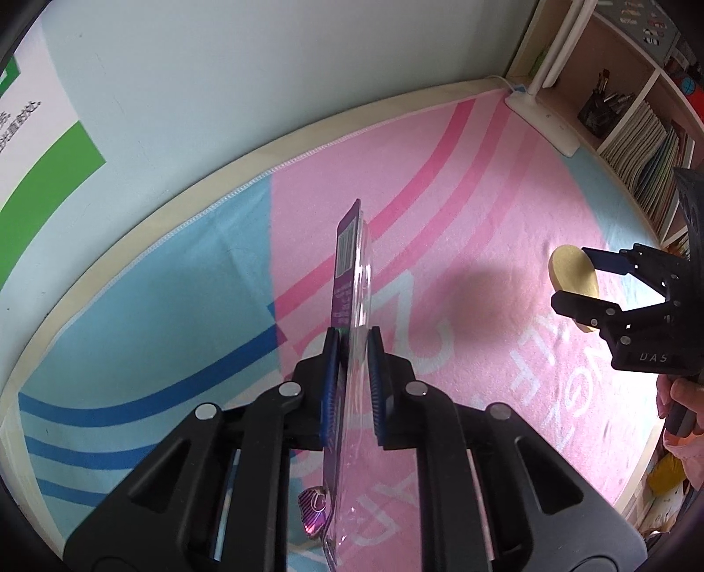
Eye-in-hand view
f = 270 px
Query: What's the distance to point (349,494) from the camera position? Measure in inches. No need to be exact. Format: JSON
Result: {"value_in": 6}
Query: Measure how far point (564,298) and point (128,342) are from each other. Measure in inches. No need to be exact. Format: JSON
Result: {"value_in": 14}
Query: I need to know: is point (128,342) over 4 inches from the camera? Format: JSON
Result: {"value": true}
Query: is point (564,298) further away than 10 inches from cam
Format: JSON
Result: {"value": false}
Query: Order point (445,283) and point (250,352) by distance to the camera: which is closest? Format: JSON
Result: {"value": "point (250,352)"}
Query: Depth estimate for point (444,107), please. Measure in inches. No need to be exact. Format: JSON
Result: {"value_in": 12}
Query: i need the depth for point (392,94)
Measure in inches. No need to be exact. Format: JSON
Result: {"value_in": 11}
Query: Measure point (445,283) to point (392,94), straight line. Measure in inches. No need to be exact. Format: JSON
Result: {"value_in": 10}
